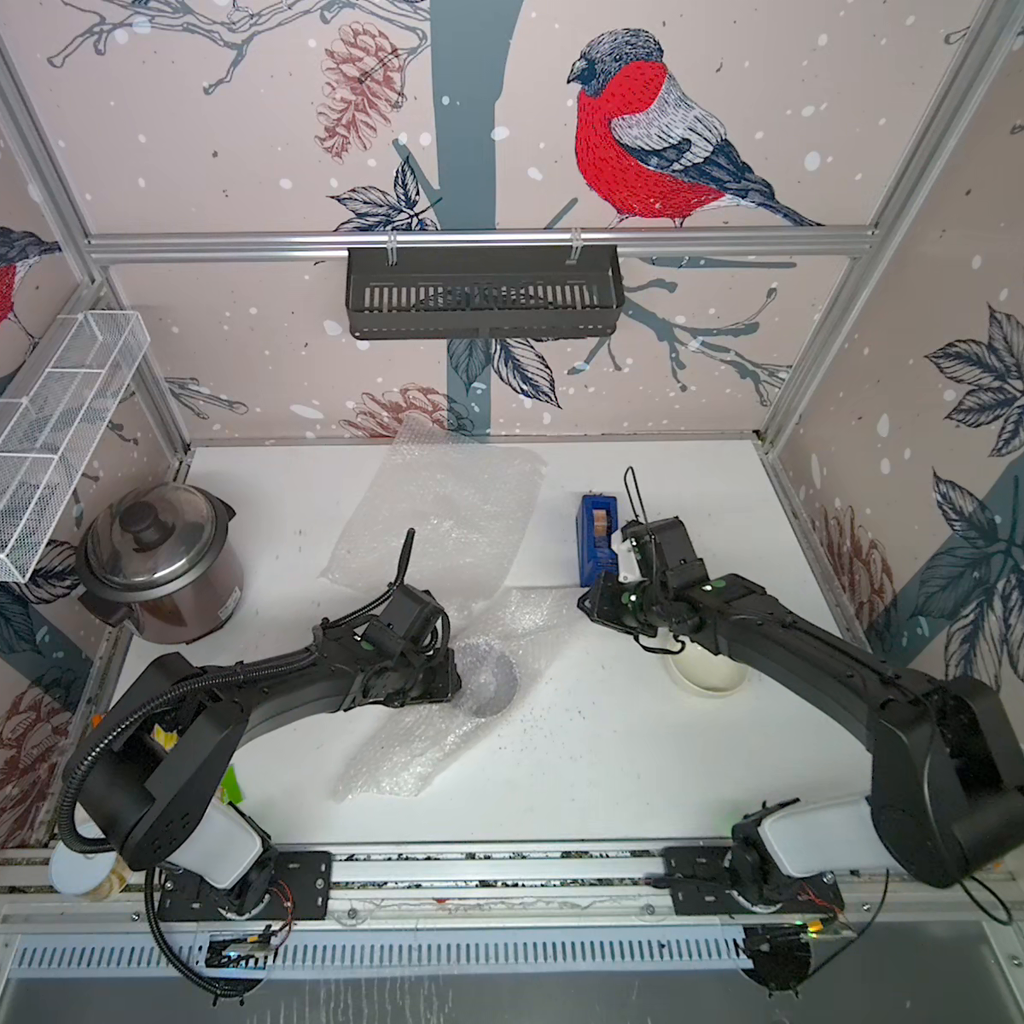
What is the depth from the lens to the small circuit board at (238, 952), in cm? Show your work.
Opposite edges: (205, 952), (270, 952)
Physical span ≈ 7.9 cm
Span in pixels = 270 - 205 = 65 px
Focal length ≈ 620 px
Depth = focal length · physical span / span in pixels = 620 · 7.9 / 65 = 75.4 cm
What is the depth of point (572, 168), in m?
0.90
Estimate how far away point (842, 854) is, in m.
0.55
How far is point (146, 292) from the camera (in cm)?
103.4
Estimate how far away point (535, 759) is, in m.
0.85
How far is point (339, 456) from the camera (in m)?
1.25
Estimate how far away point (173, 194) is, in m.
0.91
